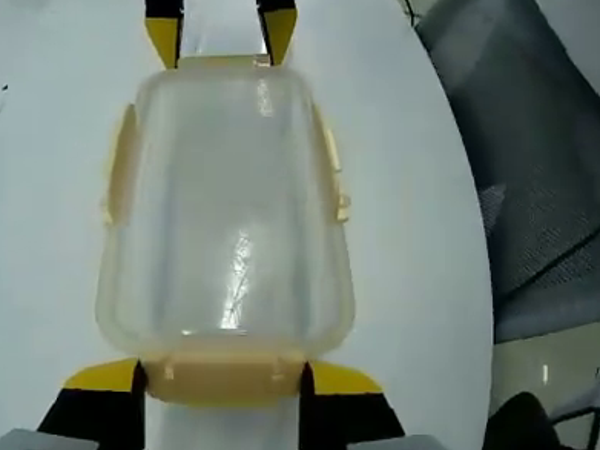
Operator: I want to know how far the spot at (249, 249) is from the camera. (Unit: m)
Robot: The spot at (249, 249) sits about 0.194 metres away.
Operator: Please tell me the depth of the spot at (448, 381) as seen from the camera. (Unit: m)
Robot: 0.225 metres from the camera.
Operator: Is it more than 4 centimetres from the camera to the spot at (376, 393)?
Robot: yes
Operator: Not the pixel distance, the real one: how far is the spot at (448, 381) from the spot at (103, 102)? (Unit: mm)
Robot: My estimate is 425 millimetres.
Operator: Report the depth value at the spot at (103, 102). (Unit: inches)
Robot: Depth: 11.1 inches.
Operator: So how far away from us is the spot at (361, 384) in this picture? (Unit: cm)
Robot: It's roughly 9.2 centimetres from the lens.
